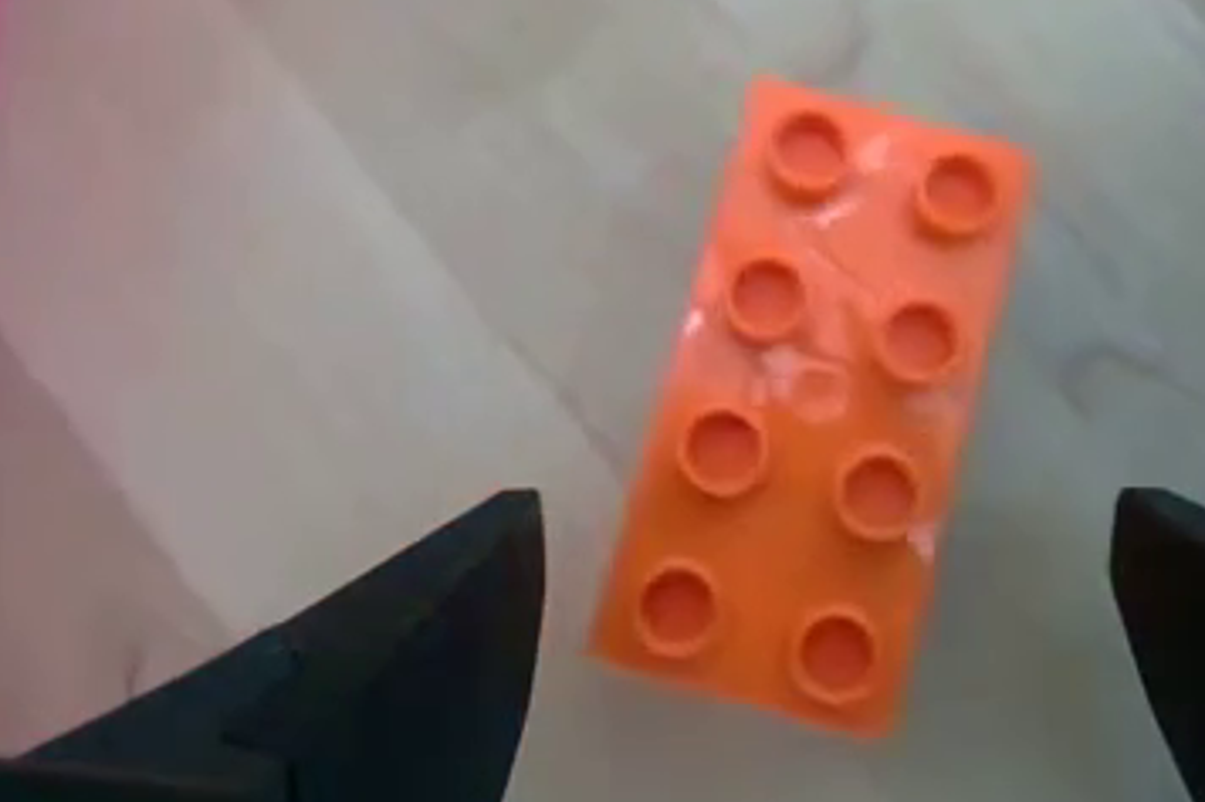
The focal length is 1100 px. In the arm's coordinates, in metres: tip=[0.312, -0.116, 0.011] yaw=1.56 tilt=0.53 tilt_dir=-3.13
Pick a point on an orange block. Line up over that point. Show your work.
Orange block: pixel (817, 401)
Spot straight below the gripper: (829, 532)
Offset right in the image ≈ -0.001 m
Offset up in the image ≈ 0.013 m
Image right, in the arm's axes = (cos(yaw), sin(yaw)) = (cos(1.56), sin(1.56)) = (0.011, 1.000)
Image up, in the arm's axes = (-sin(yaw), cos(yaw)) = (-1.000, 0.011)
Move = offset right × image right + offset up × image up = -0.001 × (0.011, 1.000) + 0.013 × (-1.000, 0.011) = (-0.013, -0.001) m
New position = tip + move = (0.312, -0.116) + (-0.013, -0.001) = (0.299, -0.117) m
Distance to move = √((-0.013)² + (-0.001)²) = 0.013 m
Already lined up (within 0.02 m)? 0.013 < 0.02, so yes
